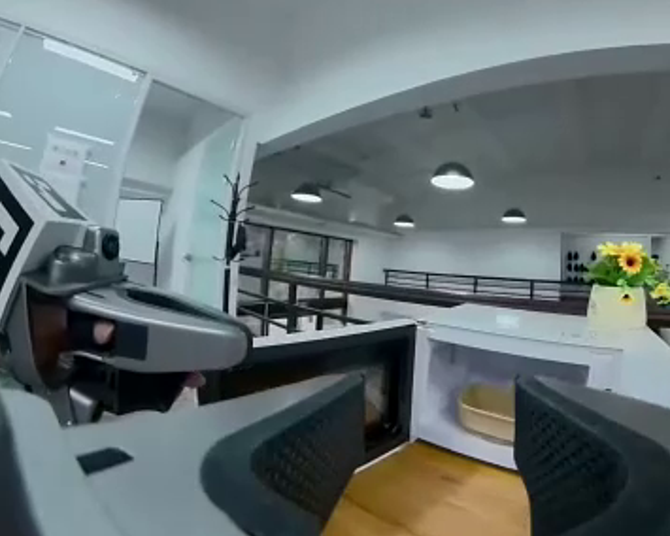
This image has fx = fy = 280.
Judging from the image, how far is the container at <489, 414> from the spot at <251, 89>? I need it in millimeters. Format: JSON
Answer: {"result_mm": 2998}
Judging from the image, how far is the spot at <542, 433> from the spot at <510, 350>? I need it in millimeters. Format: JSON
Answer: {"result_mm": 367}
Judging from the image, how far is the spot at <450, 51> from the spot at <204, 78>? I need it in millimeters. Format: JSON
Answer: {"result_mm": 2053}
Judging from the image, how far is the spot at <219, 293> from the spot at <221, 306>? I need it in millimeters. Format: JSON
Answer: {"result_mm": 112}
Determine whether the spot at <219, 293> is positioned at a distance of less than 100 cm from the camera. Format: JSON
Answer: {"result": false}
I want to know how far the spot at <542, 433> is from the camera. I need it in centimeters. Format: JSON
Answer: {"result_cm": 6.6}
